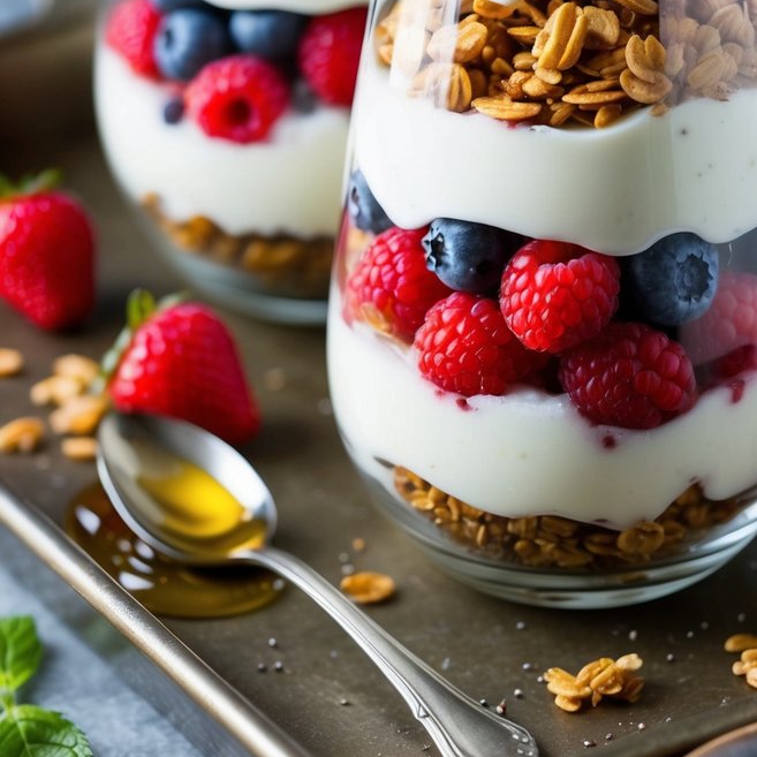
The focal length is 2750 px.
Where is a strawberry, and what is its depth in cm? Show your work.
Location: (181, 366)
Edge pixels: (127, 325), (258, 428)
Size in the image = sqrt((258 - 127)**2 + (428 - 325)**2) = 167 px
True size ~ 3.4 cm
Depth = focal length * true size / size in the image = 2750 * 3.4 / 167 = 56.0 cm
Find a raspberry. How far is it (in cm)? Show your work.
Location: (629, 377)
Edge pixels: (560, 371), (695, 383)
Size in the image = sqrt((695 - 560)**2 + (383 - 371)**2) = 136 px
True size ~ 2.3 cm
Depth = focal length * true size / size in the image = 2750 * 2.3 / 136 = 46.5 cm
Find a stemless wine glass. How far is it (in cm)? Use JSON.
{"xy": [636, 234], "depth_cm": 46.3}
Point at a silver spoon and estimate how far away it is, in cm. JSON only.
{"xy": [240, 531], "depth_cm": 52.7}
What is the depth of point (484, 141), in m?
0.464
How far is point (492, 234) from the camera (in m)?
0.466
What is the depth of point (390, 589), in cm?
51.5
